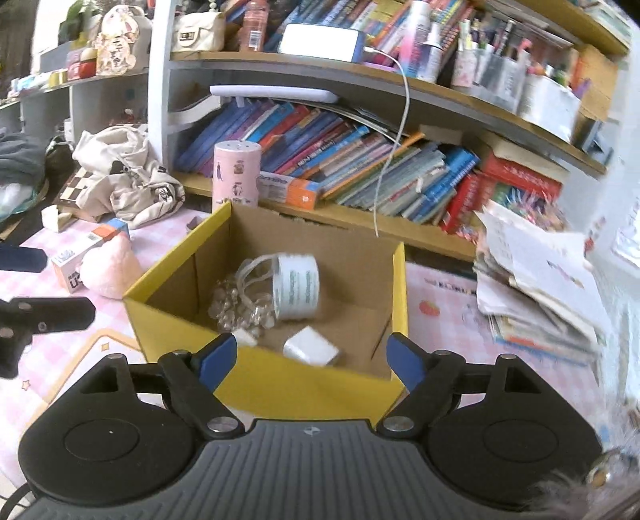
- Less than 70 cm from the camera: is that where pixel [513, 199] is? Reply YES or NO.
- YES
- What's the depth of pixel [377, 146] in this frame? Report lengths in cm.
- 54 cm
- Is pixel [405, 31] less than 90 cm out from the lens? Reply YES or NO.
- YES
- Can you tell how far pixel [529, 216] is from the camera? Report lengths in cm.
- 49 cm
